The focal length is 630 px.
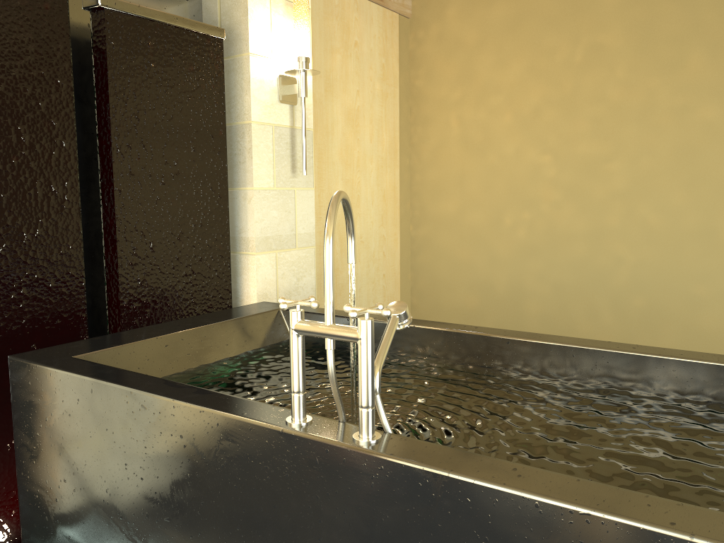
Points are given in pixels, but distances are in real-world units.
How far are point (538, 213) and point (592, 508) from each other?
3.58 m

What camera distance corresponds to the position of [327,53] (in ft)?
12.8

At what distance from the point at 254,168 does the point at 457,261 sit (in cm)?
216

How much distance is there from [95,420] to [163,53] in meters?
1.56

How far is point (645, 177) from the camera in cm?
390

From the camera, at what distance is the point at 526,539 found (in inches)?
37.5

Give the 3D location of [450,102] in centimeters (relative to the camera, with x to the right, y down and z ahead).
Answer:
(65, -117, 459)

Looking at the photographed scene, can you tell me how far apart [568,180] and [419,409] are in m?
2.94

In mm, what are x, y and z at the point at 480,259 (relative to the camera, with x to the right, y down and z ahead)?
(864, -21, 4575)

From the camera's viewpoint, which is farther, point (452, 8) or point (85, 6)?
point (452, 8)

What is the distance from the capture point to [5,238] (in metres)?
2.05

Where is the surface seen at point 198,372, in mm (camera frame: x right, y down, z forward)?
(-528, 358, 2023)

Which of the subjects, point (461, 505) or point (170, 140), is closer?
point (461, 505)

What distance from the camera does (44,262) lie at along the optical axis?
216 centimetres

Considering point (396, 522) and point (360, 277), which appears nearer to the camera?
point (396, 522)

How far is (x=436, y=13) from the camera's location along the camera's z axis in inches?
181

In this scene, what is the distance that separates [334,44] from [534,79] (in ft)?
4.52

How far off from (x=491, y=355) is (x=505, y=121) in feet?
9.02

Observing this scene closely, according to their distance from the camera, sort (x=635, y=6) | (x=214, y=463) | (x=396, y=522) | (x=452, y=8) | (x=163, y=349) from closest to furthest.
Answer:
(x=396, y=522) → (x=214, y=463) → (x=163, y=349) → (x=635, y=6) → (x=452, y=8)

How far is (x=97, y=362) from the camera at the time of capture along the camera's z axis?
183 centimetres

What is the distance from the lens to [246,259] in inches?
119

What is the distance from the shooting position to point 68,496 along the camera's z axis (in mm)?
1687

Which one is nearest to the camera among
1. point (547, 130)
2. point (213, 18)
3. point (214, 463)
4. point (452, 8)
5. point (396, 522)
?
point (396, 522)
